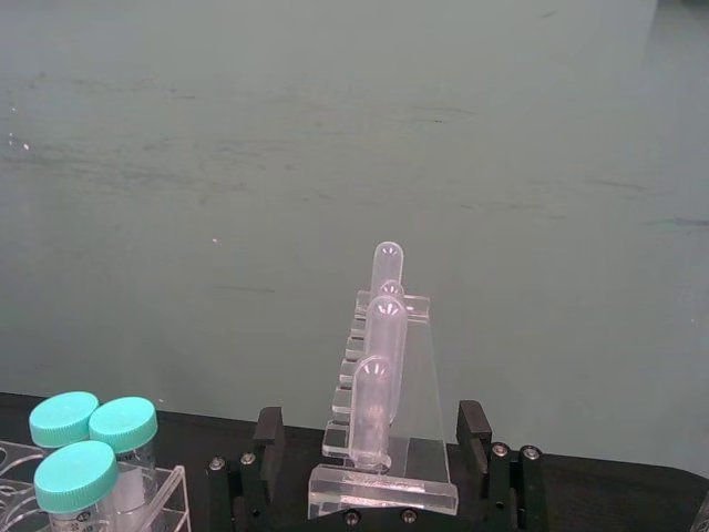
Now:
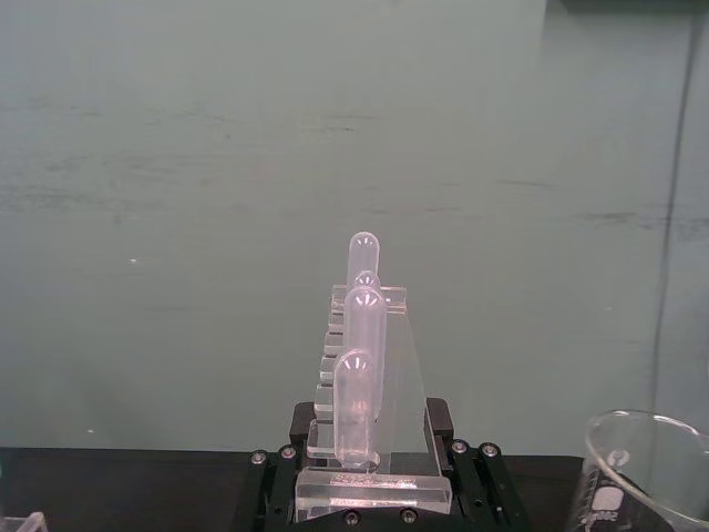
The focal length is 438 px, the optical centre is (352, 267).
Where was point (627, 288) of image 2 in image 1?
out of view
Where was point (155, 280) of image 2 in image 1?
[234, 261]
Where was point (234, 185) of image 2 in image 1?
[318, 172]
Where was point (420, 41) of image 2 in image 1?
[519, 34]
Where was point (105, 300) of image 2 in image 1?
[185, 277]
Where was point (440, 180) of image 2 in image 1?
[526, 176]
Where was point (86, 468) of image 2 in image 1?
[194, 432]
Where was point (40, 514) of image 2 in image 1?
[182, 468]
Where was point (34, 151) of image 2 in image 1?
[133, 131]
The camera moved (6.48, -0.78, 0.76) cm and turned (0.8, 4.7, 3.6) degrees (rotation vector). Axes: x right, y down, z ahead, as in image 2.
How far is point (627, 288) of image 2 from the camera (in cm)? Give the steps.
In image 1: out of view, so can't triangulate
Depth by eye ≈ 75.6 cm
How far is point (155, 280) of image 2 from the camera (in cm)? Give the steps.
In image 1: (234, 261)
Lens distortion: small
Without the rotation = (234, 261) rotated by (-0.8, -4.7, -3.6) degrees = (195, 276)
Disparity in x = 195 − 155 = 40 px
Pixels from centre = 195 − 352 = -157 px
Depth = (focal length × move right − pixels from centre × move ahead) ÷ disparity = (438 × 6.48 − (-157) × 0.76) ÷ 40 = (2838.24 − (-119.32)) ÷ 40 = 2957.56 ÷ 40 = 73.9 cm
